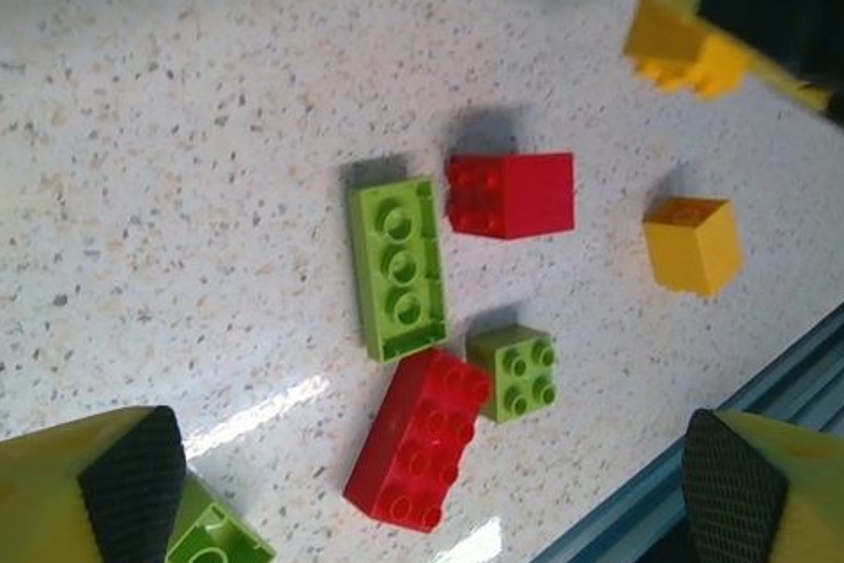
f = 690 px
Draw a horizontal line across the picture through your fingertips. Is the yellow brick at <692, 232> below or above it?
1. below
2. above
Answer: 2
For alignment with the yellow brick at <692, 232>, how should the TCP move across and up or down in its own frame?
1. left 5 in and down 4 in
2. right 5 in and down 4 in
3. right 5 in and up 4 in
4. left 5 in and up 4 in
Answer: 2
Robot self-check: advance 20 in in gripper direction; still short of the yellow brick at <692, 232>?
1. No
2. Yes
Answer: 1
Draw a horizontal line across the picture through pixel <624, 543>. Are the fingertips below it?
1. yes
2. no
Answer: 2
